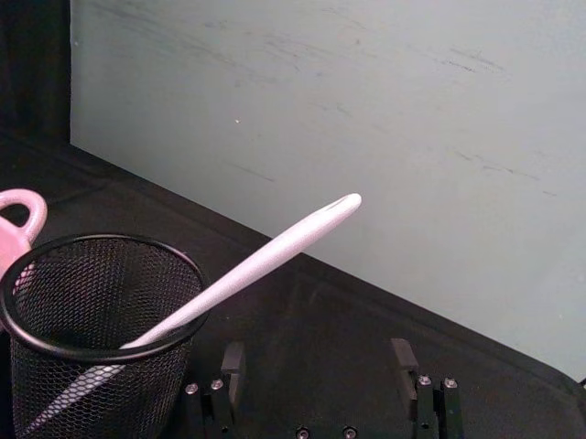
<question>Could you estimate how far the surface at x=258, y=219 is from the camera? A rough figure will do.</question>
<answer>Approx. 0.80 meters.</answer>
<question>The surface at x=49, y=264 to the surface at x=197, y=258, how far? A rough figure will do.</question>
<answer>Approx. 0.19 meters.</answer>
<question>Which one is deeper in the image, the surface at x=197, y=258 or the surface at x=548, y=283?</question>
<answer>The surface at x=548, y=283.</answer>
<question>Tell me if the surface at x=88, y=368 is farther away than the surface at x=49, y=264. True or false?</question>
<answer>False.</answer>
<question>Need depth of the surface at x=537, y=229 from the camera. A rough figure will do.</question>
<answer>Approx. 0.63 meters.</answer>
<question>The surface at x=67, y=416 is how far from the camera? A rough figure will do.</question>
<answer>Approx. 0.15 meters.</answer>
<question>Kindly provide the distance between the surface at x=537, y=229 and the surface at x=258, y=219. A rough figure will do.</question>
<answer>Approx. 0.53 meters.</answer>
